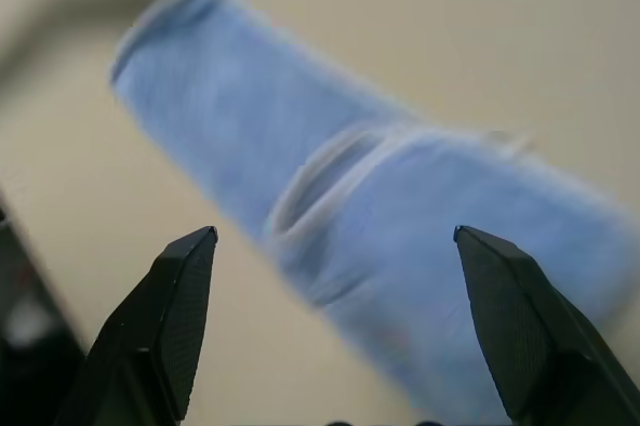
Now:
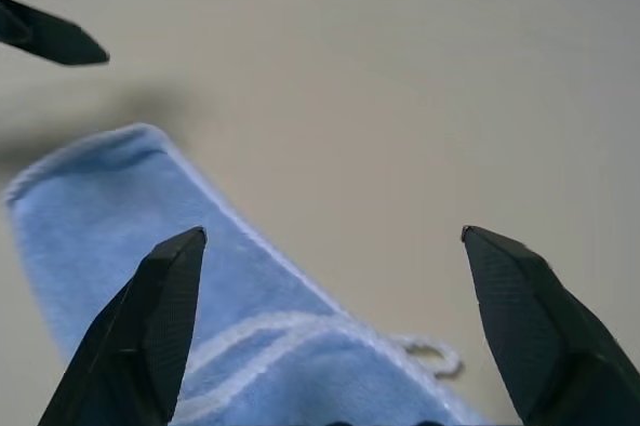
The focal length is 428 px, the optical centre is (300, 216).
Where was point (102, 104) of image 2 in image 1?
out of view
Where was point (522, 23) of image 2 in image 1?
out of view
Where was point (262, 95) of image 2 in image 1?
out of view
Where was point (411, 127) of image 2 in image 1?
out of view
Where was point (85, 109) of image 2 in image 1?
out of view
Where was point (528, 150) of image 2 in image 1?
out of view
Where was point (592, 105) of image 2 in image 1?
out of view
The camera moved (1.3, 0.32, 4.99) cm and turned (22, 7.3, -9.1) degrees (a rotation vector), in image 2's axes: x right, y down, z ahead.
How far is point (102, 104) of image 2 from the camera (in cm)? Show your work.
Match in image 1: out of view, so can't triangulate
Depth by eye ≈ 34.7 cm
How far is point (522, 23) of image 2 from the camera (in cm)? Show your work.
Match in image 1: out of view, so can't triangulate
Depth by eye ≈ 36.1 cm
